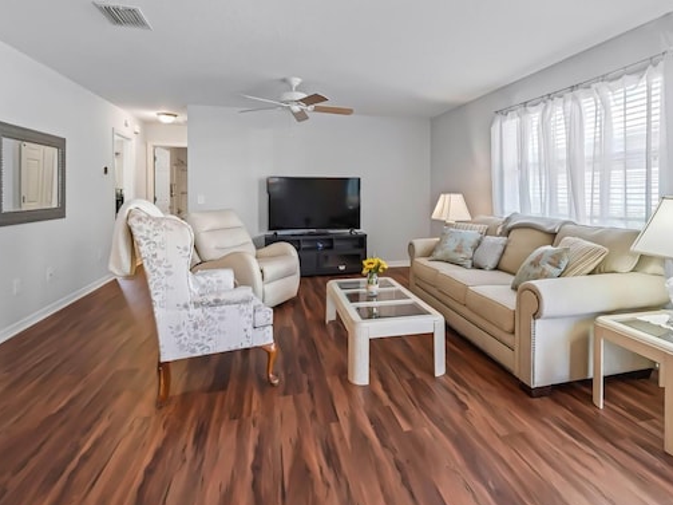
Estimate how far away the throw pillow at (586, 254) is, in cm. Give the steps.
Edges: (558, 247), (606, 247)
Physical size ≈ 31.3 cm
Size in pixels = 606 - 558 = 48 px
Focal length ≈ 400 px
Depth = focal length × physical size / size in pixels = 400 × 31.3 / 48 = 260.8 cm
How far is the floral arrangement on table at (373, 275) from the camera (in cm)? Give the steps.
Edges: (374, 257), (374, 294)
Physical size ≈ 29.9 cm
Size in pixels = 294 - 257 = 37 px
Depth = focal length × physical size / size in pixels = 400 × 29.9 / 37 = 323.2 cm
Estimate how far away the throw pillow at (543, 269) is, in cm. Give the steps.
Edges: (511, 288), (568, 248)
Physical size ≈ 46.9 cm
Size in pixels = √((568 - 511)² + (288 - 248)²) = 70 px
Depth = focal length × physical size / size in pixels = 400 × 46.9 / 70 = 268.0 cm
